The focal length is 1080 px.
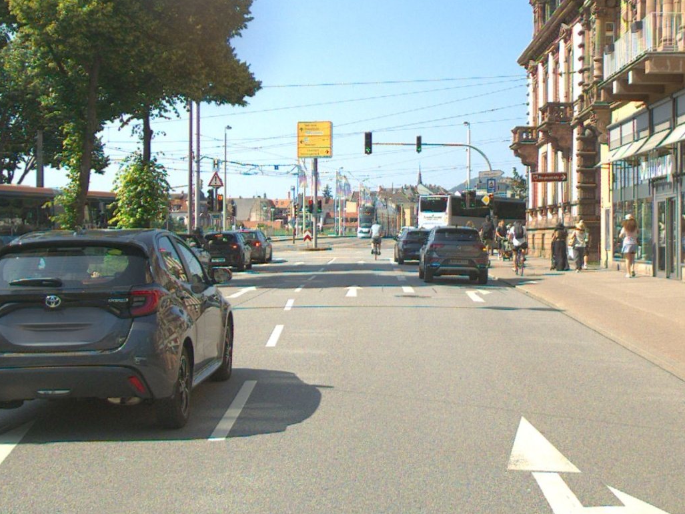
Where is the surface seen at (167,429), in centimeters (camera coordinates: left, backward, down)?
(123, -774, 116)

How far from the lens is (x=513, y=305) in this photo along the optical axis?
20667 millimetres

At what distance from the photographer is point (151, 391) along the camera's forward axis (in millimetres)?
7422

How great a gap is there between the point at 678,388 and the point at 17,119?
65.7 m

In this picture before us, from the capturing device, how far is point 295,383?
1056 centimetres

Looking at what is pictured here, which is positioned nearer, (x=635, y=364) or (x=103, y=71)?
(x=635, y=364)

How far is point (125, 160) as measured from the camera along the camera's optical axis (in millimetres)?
40441

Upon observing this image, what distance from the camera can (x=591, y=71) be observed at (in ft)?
127

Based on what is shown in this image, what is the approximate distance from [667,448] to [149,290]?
3865mm

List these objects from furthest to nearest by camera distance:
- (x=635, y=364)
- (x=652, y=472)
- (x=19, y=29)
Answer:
(x=19, y=29), (x=635, y=364), (x=652, y=472)

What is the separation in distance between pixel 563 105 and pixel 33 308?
39.6 metres

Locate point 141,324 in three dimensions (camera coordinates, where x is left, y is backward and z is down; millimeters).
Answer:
(1381, -7535, 438)

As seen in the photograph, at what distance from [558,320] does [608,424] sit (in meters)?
9.35

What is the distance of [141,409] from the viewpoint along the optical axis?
24.7ft

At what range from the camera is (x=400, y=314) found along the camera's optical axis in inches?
720

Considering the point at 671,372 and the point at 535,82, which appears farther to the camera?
the point at 535,82

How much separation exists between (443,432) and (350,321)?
9.02 meters

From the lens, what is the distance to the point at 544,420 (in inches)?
341

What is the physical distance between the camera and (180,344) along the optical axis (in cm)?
821

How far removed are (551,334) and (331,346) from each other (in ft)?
11.9

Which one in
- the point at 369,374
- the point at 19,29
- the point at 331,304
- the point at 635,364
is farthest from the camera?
the point at 19,29

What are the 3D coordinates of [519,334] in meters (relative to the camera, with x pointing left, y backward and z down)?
(-2.54, -15.43, 1.06)

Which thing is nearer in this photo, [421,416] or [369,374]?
[421,416]
